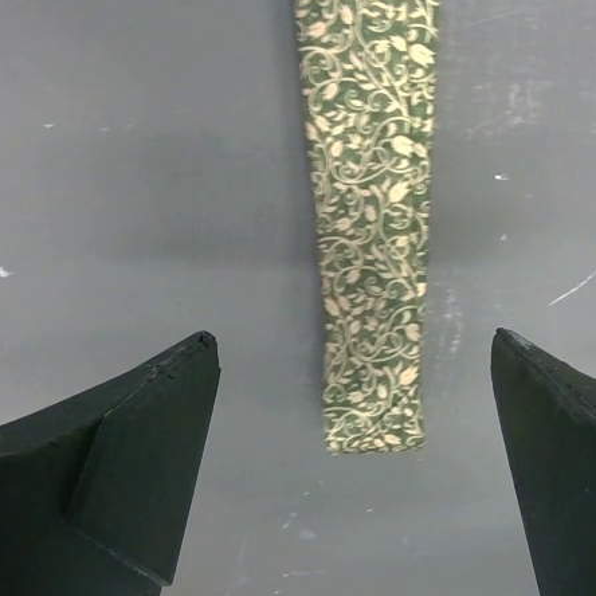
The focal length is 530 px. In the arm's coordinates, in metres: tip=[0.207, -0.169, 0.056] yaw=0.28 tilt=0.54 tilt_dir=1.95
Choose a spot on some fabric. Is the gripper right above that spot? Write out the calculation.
Fabric: at (364, 7)
Going straight down, the gripper lands at: (357, 316)
Offset right in the image ~ 0.002 m
Offset up in the image ~ 0.091 m
Image right, in the arm's axes = (cos(yaw), sin(yaw)) = (cos(0.28), sin(0.28)) = (0.961, 0.276)
Image up, in the arm's axes = (-sin(yaw), cos(yaw)) = (-0.276, 0.961)
Move = offset right * image right + offset up * image up = 0.002 * (0.961, 0.276) + 0.091 * (-0.276, 0.961) = (-0.023, 0.088) m
Target = tip + move = (0.207, -0.169) + (-0.023, 0.088) = (0.184, -0.081) m
Length of the move = sqrt((-0.023)**2 + 0.088**2) = 0.091 m
Lined up (within 0.02 m)? 0.091 >= 0.02, so no
